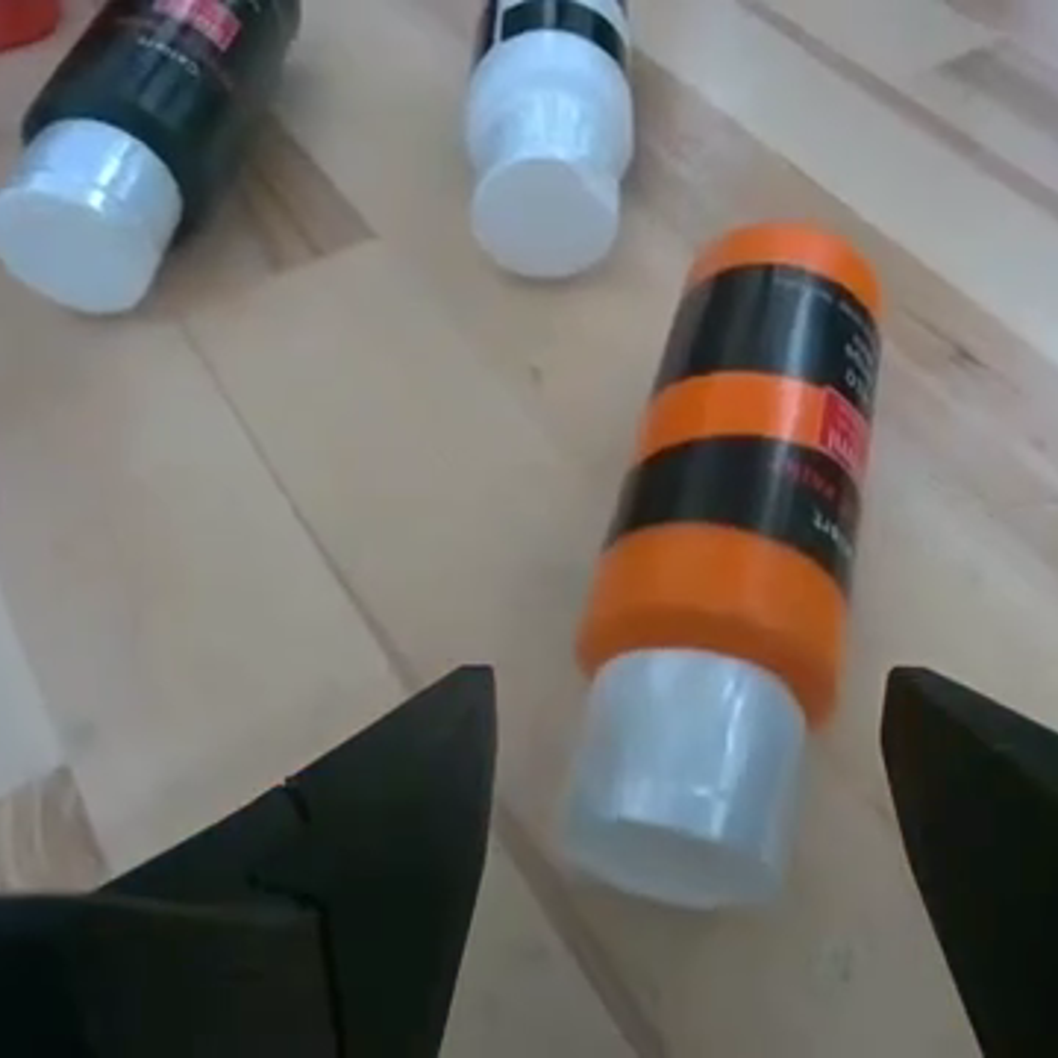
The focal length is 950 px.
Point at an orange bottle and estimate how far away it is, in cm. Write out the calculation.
Location: (712, 630)
Edges: (606, 547), (848, 578)
Apparent size = √((848 - 606)² + (578 - 547)²) = 244 px
Actual size ≈ 3.0 cm
Depth = focal length · actual size / apparent size = 950 · 3.0 / 244 = 11.7 cm
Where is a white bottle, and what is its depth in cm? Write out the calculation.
Location: (548, 101)
Edges: (468, 139), (633, 139)
Apparent size = 633 - 468 = 165 px
Actual size ≈ 3.2 cm
Depth = focal length · actual size / apparent size = 950 · 3.2 / 165 = 18.4 cm
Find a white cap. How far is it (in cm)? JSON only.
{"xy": [686, 774], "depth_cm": 10.2}
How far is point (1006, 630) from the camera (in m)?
0.146
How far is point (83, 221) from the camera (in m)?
0.163
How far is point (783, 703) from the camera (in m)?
0.110
